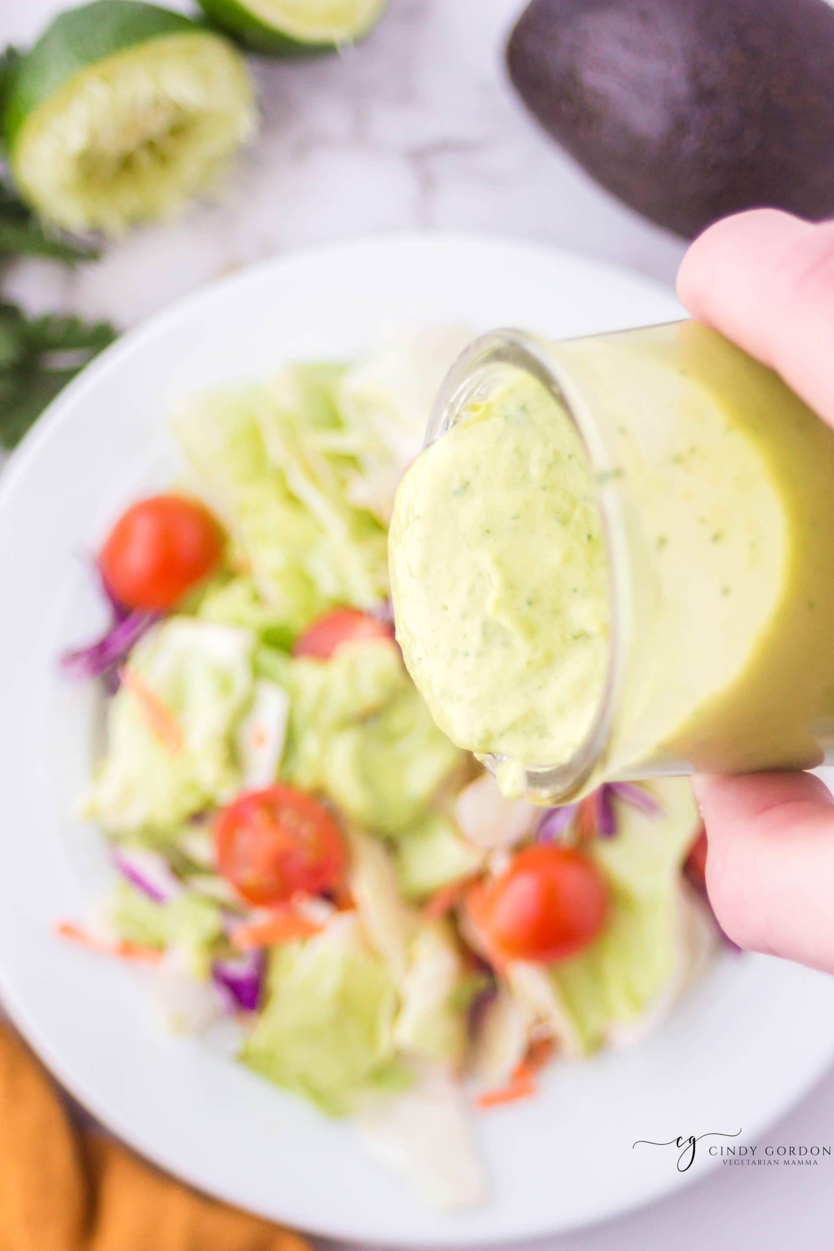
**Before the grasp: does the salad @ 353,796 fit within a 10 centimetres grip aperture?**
No.

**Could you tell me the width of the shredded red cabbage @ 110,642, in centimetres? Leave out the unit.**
0.7

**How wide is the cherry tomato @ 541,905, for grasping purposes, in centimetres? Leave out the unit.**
2.8

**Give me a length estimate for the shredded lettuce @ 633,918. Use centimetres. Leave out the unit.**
6.1

